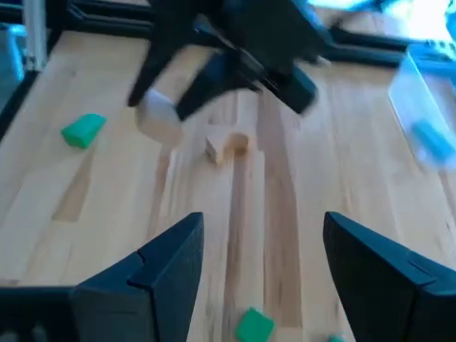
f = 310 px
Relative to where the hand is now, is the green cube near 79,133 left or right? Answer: left
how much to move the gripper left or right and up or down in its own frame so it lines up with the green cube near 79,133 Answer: left by 22.5cm, then down by 4.1cm
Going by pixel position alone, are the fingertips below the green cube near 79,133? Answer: yes
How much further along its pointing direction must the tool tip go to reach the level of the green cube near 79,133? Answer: 30.7cm
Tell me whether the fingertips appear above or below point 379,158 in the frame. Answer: below
